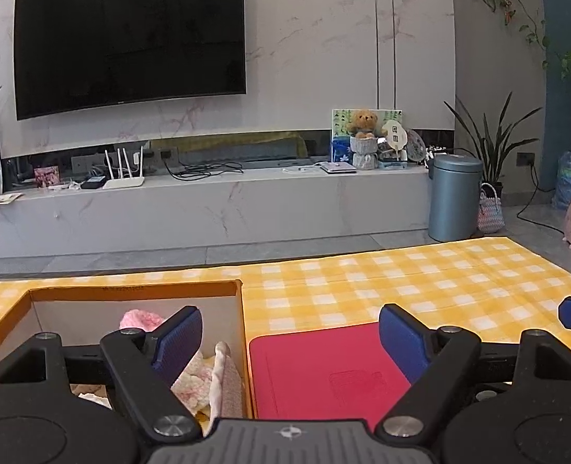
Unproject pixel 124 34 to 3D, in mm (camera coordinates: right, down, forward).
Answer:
(-762, -924, 1562)

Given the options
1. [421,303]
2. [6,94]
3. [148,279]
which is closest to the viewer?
[421,303]

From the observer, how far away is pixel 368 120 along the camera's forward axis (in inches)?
75.17

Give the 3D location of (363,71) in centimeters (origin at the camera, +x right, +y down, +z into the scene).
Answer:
(40.4, -82.8, 188.1)

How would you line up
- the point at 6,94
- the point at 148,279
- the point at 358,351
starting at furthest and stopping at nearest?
the point at 6,94, the point at 148,279, the point at 358,351

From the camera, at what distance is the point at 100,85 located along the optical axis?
5.331 feet

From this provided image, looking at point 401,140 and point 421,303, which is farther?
point 401,140

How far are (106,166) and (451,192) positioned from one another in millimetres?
1681

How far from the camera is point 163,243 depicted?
176.8 centimetres

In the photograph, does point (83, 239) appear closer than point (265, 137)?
Yes

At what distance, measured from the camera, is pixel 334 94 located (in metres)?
1.901

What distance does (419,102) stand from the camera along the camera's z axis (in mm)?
1975

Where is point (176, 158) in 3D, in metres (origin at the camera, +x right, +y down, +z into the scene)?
(-0.550, -0.371, 1.910)

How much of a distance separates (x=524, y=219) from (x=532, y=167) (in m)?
0.471

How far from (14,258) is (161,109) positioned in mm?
1096

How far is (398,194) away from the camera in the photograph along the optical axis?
185.3 cm

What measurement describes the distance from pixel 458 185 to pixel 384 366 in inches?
64.53

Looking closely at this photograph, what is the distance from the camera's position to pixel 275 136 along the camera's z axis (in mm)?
1959

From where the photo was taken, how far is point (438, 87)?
1961mm

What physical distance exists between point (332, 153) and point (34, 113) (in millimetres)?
1564

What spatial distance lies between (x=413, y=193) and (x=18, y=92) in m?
2.075

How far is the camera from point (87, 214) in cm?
167.1

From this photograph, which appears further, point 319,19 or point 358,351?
point 319,19
